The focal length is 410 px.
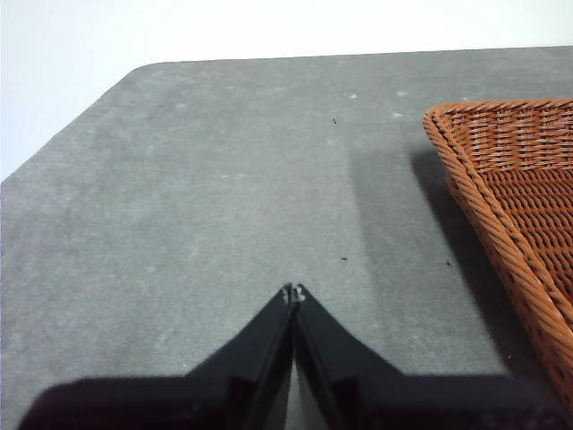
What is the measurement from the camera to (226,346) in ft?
0.30

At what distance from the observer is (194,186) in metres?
0.39

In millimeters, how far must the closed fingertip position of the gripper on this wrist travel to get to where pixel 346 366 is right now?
53

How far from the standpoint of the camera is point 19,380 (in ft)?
0.77

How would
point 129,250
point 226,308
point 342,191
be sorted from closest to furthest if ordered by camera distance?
point 226,308
point 129,250
point 342,191

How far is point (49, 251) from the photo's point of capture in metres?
0.33

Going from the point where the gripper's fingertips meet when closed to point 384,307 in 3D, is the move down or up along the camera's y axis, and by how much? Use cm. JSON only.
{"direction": "down", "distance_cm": 3.2}

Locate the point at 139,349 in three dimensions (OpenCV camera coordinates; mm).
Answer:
(-93, 81, 246)

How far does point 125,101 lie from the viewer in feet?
1.96

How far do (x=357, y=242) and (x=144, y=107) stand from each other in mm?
403

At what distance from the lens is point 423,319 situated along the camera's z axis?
0.833ft

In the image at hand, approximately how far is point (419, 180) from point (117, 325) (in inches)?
11.02

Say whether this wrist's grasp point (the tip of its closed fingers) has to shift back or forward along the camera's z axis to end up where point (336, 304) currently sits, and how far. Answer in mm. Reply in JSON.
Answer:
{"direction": "forward", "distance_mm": 135}

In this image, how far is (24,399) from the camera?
0.22m

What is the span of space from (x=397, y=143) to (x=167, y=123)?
11.21 inches

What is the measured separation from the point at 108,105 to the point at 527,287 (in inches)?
22.72

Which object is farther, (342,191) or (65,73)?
(65,73)

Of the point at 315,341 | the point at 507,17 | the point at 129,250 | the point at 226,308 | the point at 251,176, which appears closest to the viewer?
the point at 315,341

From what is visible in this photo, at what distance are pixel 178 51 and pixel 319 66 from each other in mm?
252

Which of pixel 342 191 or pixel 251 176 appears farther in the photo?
pixel 251 176

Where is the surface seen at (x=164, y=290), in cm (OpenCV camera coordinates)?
(-9.0, 5.2, 28.4)

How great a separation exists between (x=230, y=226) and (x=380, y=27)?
529 mm

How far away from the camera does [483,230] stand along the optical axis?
0.23 meters

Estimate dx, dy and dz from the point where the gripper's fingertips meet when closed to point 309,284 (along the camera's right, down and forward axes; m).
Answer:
(0.011, 0.021, 0.150)

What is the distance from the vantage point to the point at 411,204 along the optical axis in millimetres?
352

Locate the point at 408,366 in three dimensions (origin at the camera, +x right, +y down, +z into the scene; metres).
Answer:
(0.064, 0.085, 0.229)

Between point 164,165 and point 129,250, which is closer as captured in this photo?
point 129,250
